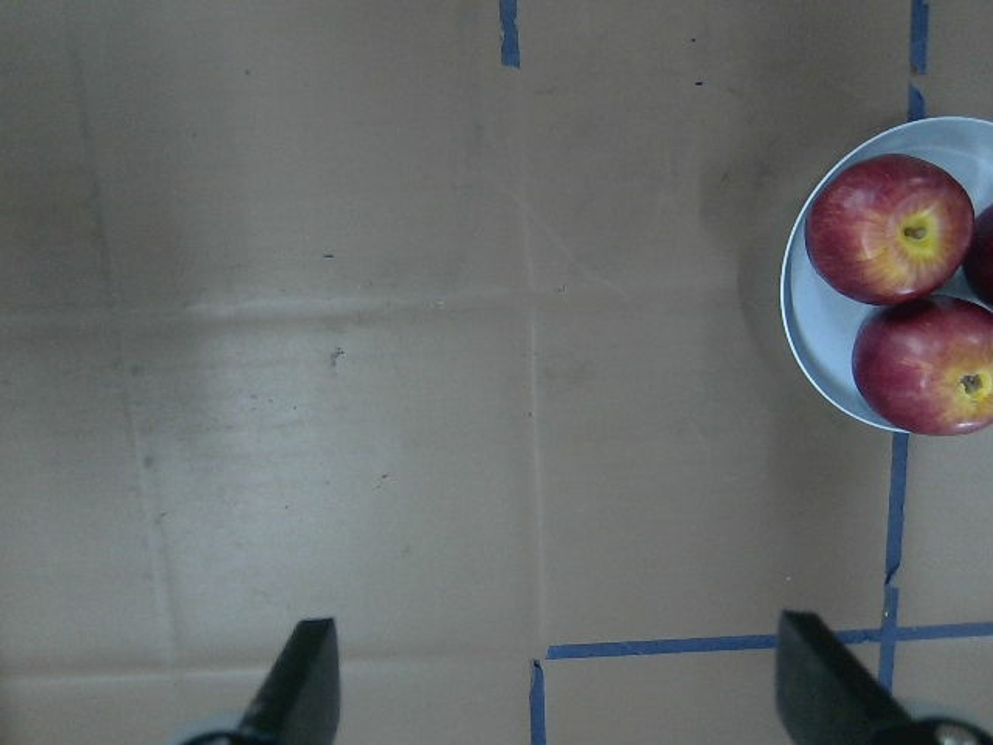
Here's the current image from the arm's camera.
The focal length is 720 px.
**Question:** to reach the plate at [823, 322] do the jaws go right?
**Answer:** yes

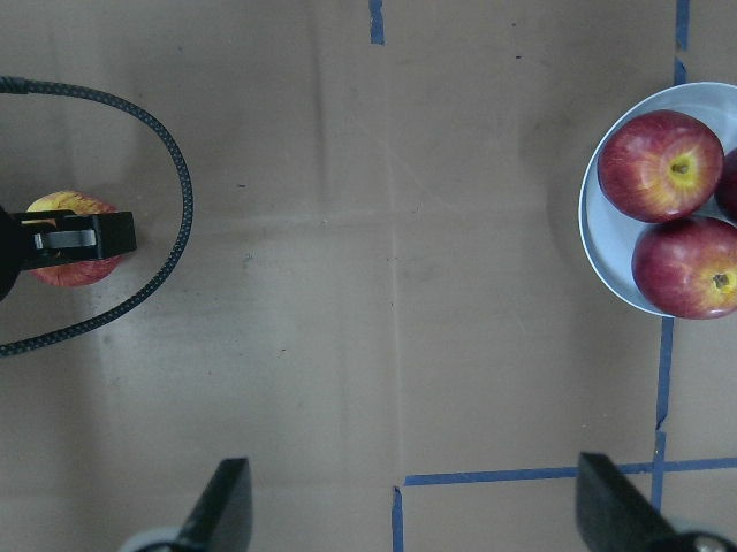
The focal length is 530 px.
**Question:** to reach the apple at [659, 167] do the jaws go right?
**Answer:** yes

